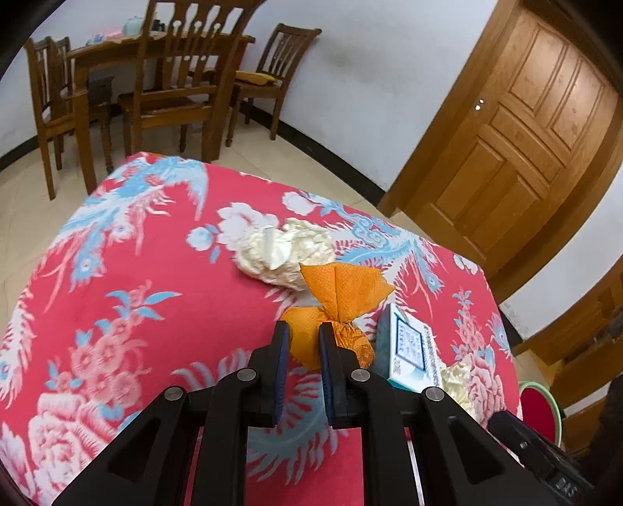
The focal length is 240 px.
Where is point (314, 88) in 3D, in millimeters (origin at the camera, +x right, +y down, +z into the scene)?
(56, -1194, 1296)

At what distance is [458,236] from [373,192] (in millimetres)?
627

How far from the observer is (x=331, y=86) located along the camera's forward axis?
1220 millimetres

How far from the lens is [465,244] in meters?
1.305

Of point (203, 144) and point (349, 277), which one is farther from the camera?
point (203, 144)

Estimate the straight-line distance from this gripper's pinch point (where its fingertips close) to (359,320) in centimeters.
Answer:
8.0

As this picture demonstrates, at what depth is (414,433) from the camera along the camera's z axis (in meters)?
0.060

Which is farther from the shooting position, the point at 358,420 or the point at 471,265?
the point at 471,265

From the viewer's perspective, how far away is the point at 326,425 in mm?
133

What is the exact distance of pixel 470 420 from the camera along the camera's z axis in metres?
0.049

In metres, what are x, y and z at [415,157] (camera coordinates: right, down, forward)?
(0.598, -0.595, 1.124)

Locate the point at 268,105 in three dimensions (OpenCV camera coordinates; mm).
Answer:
(-298, -1264, 1563)

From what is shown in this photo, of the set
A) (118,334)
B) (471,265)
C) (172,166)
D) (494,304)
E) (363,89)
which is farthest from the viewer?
(363,89)

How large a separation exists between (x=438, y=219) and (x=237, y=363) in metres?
1.573

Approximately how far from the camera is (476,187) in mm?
1120

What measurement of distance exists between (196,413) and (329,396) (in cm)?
4.5

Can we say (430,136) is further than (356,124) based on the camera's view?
No

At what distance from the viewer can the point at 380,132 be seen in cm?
120.3

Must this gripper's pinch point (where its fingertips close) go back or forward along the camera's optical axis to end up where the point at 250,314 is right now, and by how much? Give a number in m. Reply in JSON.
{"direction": "forward", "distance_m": 0.036}

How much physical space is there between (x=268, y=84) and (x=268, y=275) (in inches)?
64.28

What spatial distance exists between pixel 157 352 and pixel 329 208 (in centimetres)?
23.3

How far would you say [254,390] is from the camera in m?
0.072

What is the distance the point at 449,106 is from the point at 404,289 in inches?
47.69

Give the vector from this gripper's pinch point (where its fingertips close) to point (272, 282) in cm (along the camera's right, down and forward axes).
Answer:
(-2.4, -2.3, 4.1)

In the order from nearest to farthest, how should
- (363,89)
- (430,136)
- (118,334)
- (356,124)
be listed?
(118,334), (430,136), (363,89), (356,124)

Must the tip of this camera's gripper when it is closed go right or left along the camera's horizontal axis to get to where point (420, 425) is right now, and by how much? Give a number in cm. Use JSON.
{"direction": "right", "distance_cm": 3.8}

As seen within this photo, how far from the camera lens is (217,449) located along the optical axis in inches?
1.73
